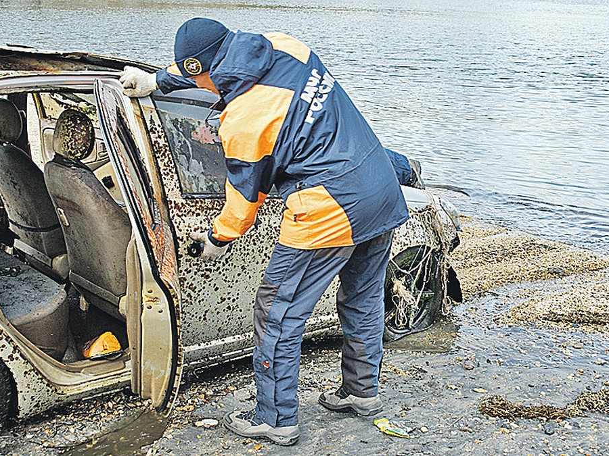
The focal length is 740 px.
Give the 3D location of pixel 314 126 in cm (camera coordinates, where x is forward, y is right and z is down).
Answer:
(320, 5, -44)

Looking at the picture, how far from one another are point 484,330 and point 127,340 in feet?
8.26

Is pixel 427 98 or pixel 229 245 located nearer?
pixel 229 245

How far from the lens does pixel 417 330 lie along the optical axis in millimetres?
5057

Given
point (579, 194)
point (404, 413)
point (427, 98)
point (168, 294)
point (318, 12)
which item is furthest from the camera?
point (318, 12)

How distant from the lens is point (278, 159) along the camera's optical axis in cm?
318

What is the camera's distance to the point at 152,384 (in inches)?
136

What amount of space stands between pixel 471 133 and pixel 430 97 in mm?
4308

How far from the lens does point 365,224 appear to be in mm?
3357

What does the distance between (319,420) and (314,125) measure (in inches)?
63.8

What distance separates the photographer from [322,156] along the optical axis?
3.21m

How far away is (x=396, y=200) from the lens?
350 centimetres

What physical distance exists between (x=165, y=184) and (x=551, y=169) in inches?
333

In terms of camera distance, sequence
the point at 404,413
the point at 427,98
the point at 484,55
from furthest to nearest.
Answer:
the point at 484,55, the point at 427,98, the point at 404,413

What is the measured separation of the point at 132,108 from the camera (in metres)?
3.59

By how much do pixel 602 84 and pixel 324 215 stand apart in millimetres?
19264

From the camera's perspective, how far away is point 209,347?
3.86 m

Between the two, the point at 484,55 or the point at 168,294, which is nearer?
the point at 168,294

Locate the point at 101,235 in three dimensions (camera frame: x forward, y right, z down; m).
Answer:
(3.92, -1.07, 0.04)

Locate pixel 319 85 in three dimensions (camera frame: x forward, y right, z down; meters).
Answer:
(3.22, 0.06, -0.62)

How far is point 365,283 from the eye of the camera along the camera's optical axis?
12.2 feet

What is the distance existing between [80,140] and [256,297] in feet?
4.29

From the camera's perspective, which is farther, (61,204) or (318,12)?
(318,12)
